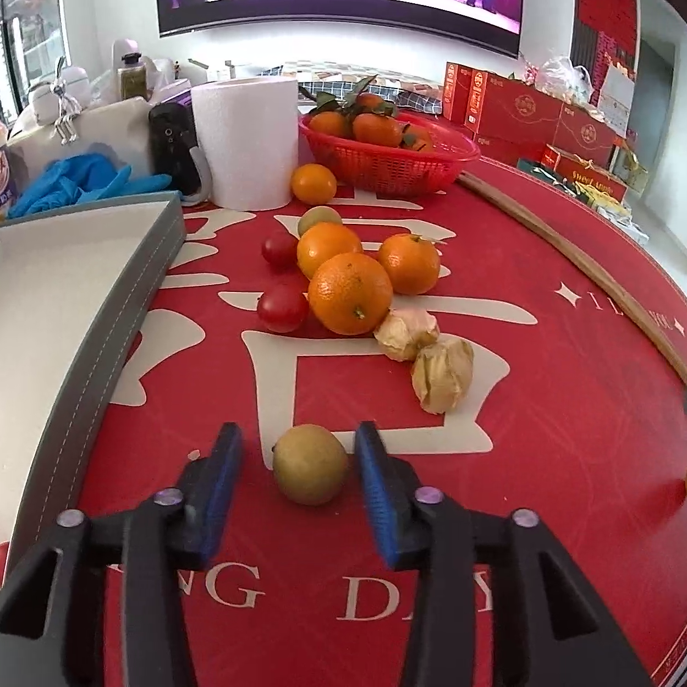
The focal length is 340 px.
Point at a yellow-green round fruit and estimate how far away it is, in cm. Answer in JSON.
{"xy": [309, 462], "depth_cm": 10.3}
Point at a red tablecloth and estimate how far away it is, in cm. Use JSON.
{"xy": [553, 412], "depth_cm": 13.1}
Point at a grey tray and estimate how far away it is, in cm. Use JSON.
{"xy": [130, 313], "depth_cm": 15.6}
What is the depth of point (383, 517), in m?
0.075
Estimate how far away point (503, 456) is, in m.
0.120
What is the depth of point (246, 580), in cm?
9.5
